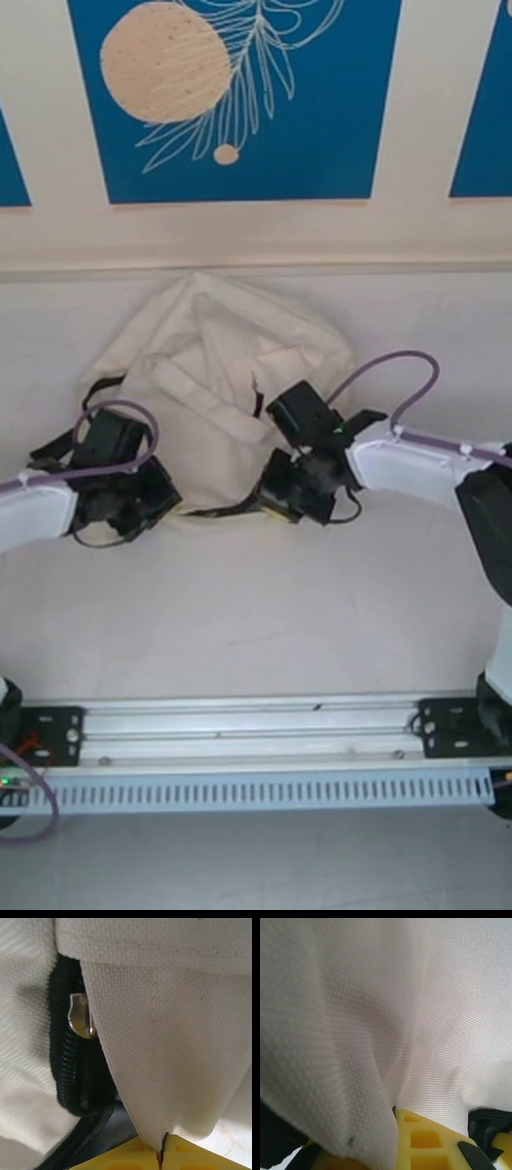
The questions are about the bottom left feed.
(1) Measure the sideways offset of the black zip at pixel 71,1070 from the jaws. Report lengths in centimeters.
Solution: 3.0 centimeters left
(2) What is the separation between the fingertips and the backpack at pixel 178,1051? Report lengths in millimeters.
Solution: 43 millimeters
